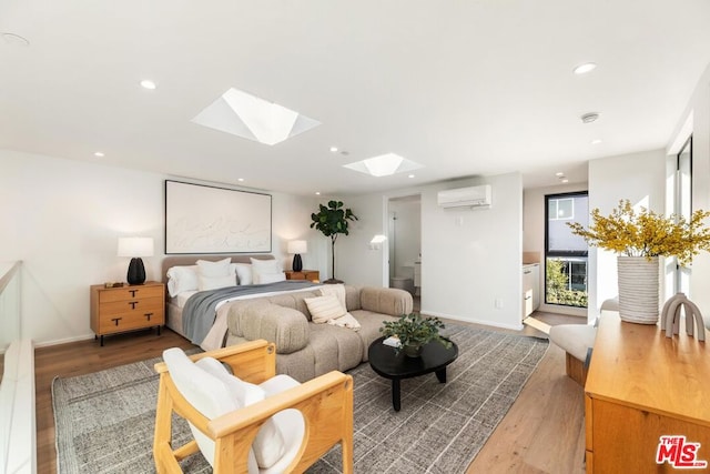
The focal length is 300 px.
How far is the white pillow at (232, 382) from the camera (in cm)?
137.9
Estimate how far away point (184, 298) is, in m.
3.96
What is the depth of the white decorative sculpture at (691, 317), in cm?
135.4
